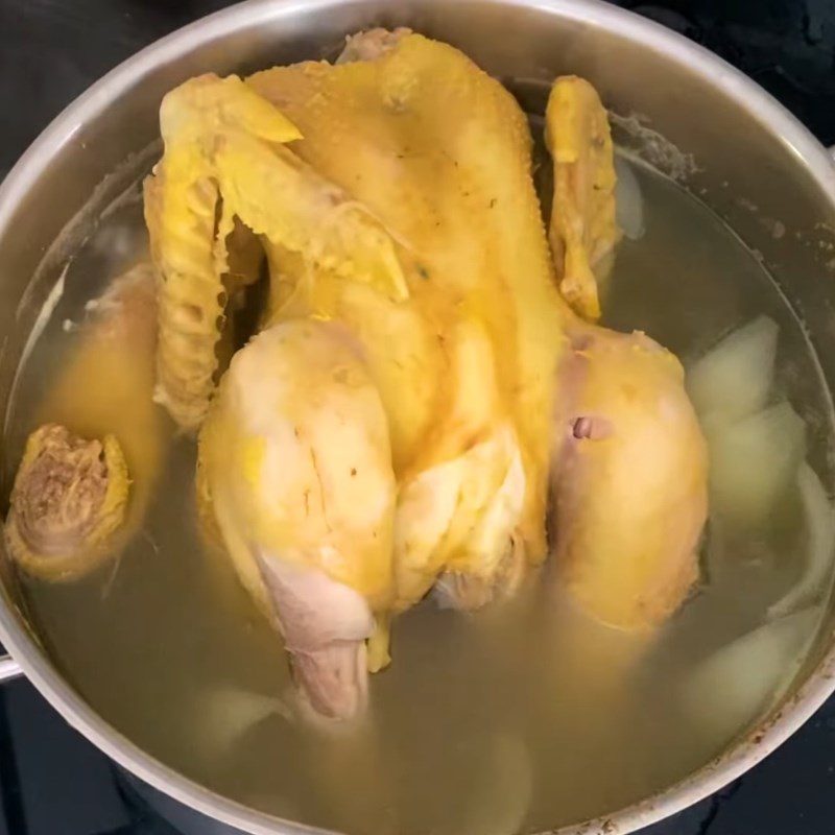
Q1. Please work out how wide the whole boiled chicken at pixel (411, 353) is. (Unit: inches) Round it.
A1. 8 in

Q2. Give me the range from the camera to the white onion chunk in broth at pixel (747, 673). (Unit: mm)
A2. 660 mm

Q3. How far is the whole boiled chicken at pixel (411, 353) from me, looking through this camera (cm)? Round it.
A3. 59 cm

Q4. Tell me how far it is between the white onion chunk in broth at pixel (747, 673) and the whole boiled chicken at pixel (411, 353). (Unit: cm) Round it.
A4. 17 cm

